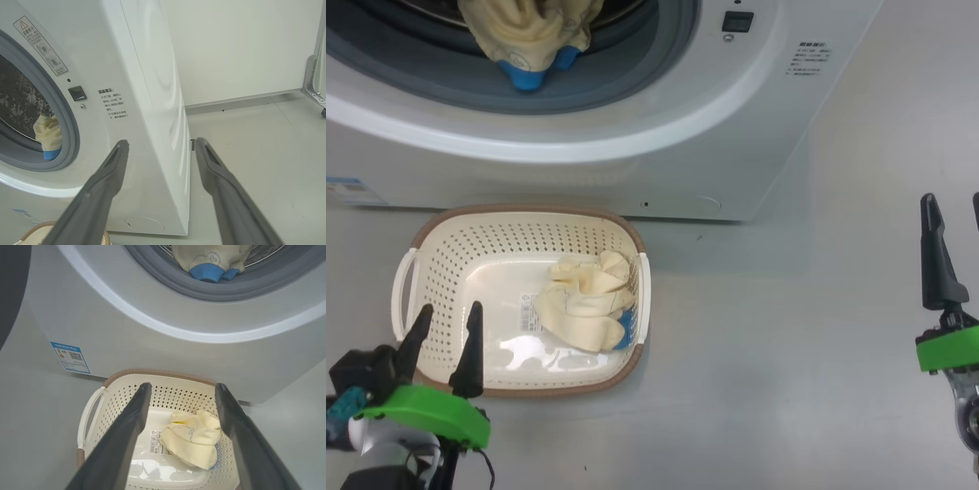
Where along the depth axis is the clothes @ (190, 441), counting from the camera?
About 34.0 cm
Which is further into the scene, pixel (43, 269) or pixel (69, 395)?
Pixel (69, 395)
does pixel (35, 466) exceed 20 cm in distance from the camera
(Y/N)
Y
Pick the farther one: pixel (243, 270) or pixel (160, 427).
Pixel (160, 427)
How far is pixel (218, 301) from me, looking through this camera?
About 27.0 cm
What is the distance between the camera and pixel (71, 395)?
About 48.4 cm
